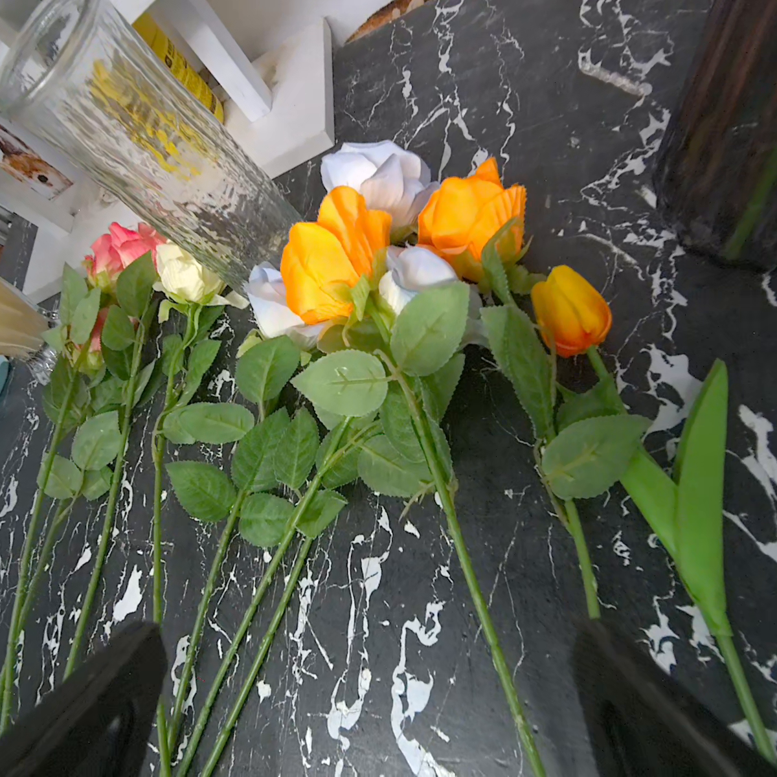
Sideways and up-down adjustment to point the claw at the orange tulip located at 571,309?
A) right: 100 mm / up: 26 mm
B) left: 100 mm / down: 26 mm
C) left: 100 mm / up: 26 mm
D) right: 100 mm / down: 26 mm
A
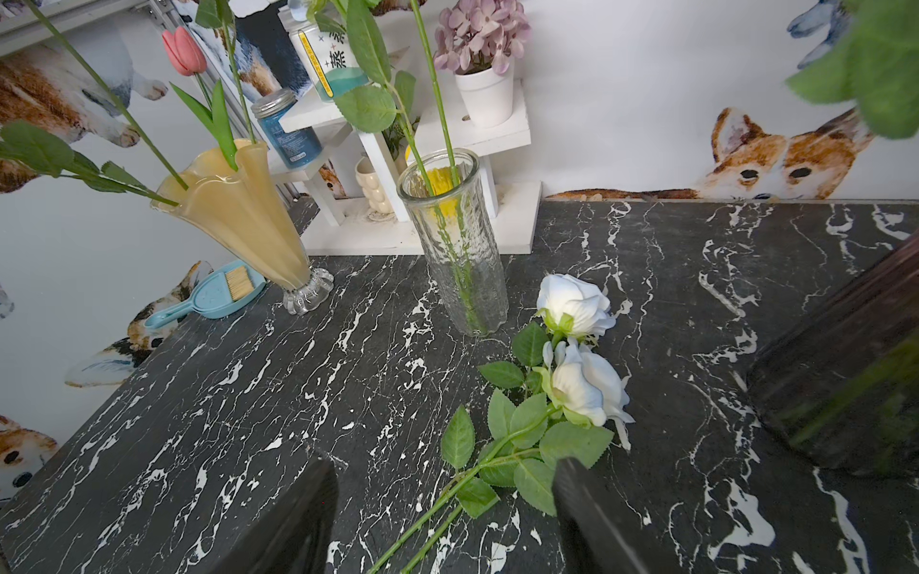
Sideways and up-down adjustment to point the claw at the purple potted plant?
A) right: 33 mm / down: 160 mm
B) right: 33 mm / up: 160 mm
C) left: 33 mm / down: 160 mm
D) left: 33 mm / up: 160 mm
B
